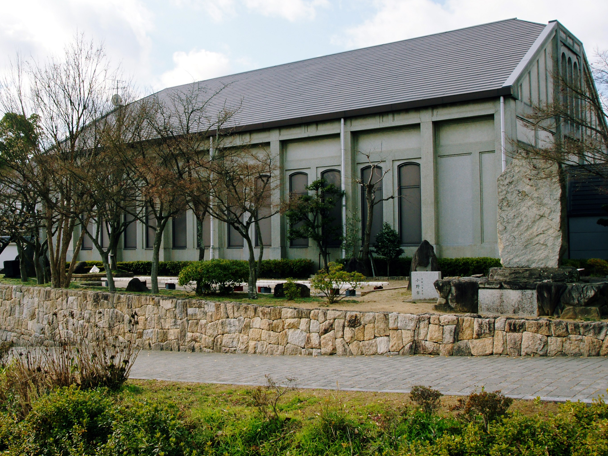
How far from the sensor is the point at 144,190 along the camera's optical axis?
15973 mm

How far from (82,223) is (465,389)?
14.0m

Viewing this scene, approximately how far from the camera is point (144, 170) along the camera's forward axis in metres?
14.9

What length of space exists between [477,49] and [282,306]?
18309mm

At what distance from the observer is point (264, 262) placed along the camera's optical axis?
2481 cm

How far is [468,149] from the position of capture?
74.6ft

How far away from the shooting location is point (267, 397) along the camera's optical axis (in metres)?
6.31

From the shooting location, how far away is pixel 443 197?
23252mm

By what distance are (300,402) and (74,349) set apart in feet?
15.2

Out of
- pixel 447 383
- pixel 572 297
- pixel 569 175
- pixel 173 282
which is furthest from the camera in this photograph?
pixel 173 282

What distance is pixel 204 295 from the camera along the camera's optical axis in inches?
565

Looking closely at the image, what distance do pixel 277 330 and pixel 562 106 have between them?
7.43m

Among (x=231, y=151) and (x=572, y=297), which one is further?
(x=231, y=151)

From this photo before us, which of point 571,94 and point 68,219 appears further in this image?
point 68,219

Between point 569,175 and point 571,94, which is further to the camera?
point 569,175

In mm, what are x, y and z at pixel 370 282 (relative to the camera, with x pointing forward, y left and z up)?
(20770, -2338, -1945)

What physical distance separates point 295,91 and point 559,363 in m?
21.9

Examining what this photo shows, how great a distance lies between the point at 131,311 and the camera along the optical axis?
1398 cm

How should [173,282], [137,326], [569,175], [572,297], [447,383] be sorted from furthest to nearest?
[173,282]
[569,175]
[137,326]
[572,297]
[447,383]

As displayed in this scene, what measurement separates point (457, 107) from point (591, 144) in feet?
38.0

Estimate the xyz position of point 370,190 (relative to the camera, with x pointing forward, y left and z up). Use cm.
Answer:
(2413, -276, 156)

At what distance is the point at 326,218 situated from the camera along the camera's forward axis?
81.3 ft

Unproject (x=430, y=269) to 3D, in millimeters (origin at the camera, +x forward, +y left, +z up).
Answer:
(14482, -3118, -1020)
